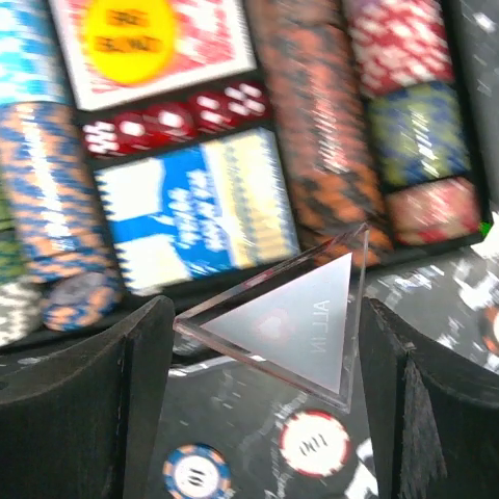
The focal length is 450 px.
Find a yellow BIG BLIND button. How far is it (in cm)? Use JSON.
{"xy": [131, 26], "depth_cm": 21.7}
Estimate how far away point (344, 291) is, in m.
0.147
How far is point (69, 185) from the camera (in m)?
0.224
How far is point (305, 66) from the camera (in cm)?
20.2
